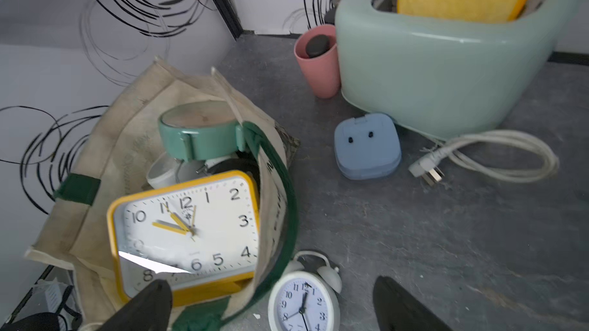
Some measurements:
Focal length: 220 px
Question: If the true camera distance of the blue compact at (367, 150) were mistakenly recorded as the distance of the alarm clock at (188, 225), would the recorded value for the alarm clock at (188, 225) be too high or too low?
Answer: too high

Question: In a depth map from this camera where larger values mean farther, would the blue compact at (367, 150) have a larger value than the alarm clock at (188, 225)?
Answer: yes

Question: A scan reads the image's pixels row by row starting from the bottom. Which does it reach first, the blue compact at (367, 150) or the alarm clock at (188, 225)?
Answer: the alarm clock

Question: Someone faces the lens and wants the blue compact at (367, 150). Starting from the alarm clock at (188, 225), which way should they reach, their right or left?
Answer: left

